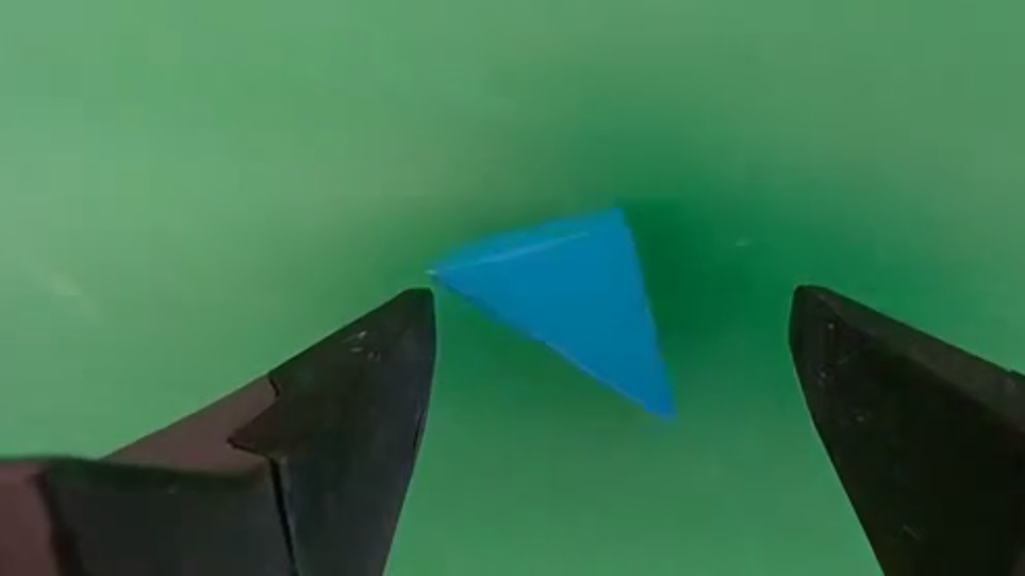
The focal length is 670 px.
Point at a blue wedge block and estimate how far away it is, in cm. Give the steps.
Location: (567, 302)
Opposite edges: (550, 345), (625, 221)
Apparent size = sqrt((625 - 550)**2 + (345 - 221)**2) = 145 px
Physical size ~ 2.2 cm
Depth = focal length * physical size / apparent size = 670 * 2.2 / 145 = 10.2 cm
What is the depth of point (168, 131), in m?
0.124
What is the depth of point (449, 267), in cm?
10.4
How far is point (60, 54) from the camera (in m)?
0.124
